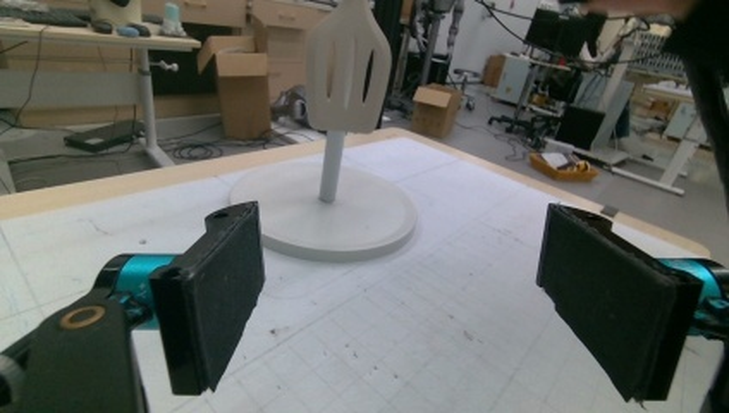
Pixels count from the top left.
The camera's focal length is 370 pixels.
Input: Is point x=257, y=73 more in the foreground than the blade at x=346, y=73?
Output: No.
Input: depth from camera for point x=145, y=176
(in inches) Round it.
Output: 17 inches.
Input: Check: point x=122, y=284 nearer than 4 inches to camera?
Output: Yes.
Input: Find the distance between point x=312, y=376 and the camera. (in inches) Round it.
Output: 9 inches.
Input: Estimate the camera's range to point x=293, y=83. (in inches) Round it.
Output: 117 inches.
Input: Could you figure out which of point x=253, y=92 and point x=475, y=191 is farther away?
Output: Point x=253, y=92.
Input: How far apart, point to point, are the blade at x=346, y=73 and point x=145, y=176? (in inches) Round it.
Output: 11 inches.
